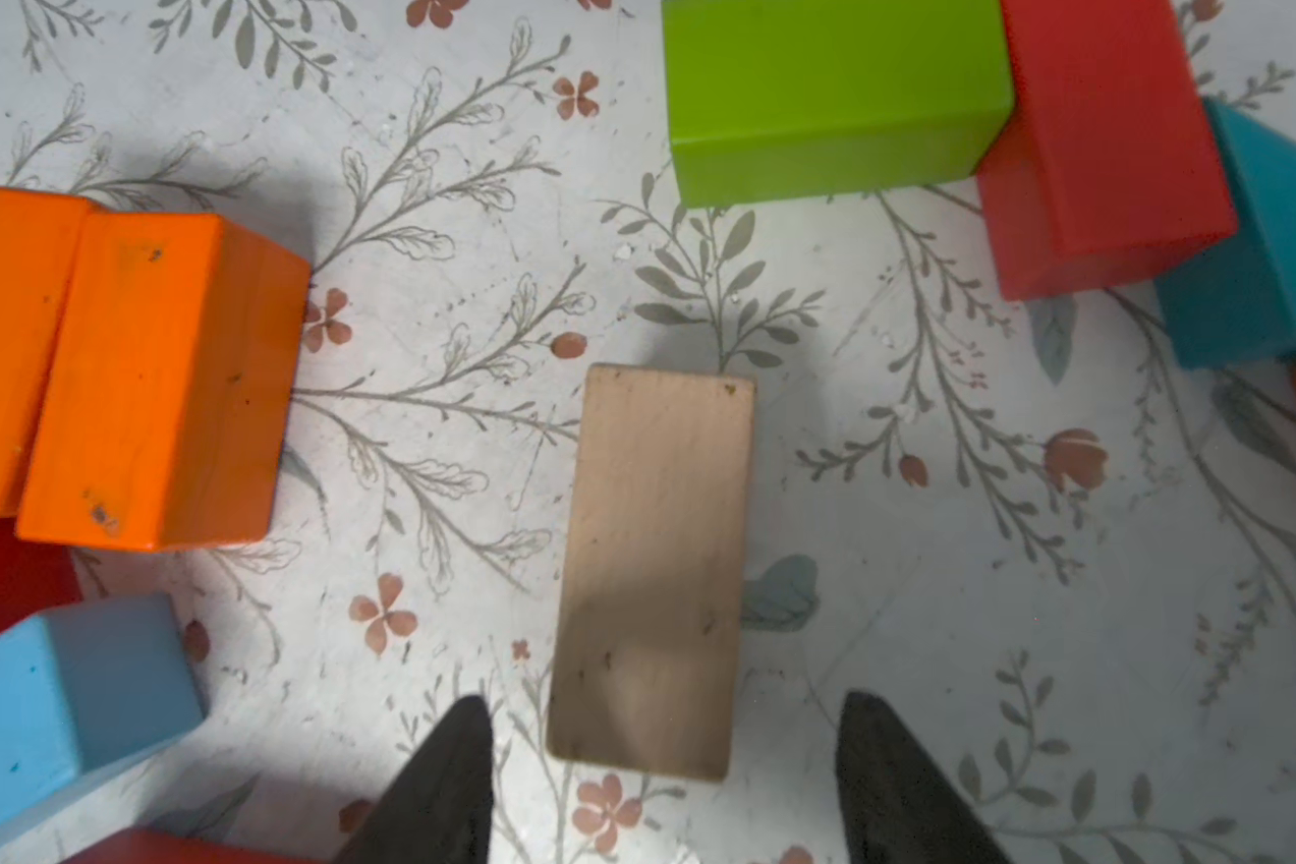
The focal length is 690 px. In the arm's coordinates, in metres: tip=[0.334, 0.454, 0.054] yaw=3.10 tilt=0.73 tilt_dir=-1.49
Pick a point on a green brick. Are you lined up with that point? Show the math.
Green brick: at (835, 79)
Where the gripper would land if lowered straight down: (687, 719)
Gap right in the picture ≈ 0.027 m
Gap up in the picture ≈ 0.099 m
Picture right, in the arm's axes = (cos(yaw), sin(yaw)) = (cos(3.10), sin(3.10)) = (-0.999, 0.042)
Picture up, in the arm's axes = (-sin(yaw), cos(yaw)) = (-0.042, -0.999)
Move = gap right * picture right + gap up * picture up = 0.027 * (-0.999, 0.042) + 0.099 * (-0.042, -0.999) = (-0.031, -0.098) m
Goal = tip + move = (0.334, 0.454) + (-0.031, -0.098) = (0.303, 0.356) m
Distance to move = sqrt((-0.031)^2 + (-0.098)^2) = 0.103 m
Lined up (within 0.02 m)? 0.103 >= 0.02, so no
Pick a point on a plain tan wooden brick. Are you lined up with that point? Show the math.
Plain tan wooden brick: at (654, 563)
Where the gripper would land if lowered straight down: (687, 719)
Gap right in the picture ≈ -0.005 m
Gap up in the picture ≈ 0.022 m
Picture right, in the arm's axes = (cos(yaw), sin(yaw)) = (cos(3.10), sin(3.10)) = (-0.999, 0.042)
Picture up, in the arm's axes = (-sin(yaw), cos(yaw)) = (-0.042, -0.999)
Move = gap right * picture right + gap up * picture up = -0.005 * (-0.999, 0.042) + 0.022 * (-0.042, -0.999) = (0.004, -0.022) m
Goal = tip + move = (0.334, 0.454) + (0.004, -0.022) = (0.338, 0.432) m
Distance to move = sqrt(0.004^2 + (-0.022)^2) = 0.022 m
Lined up (within 0.02 m)? 0.022 >= 0.02, so no
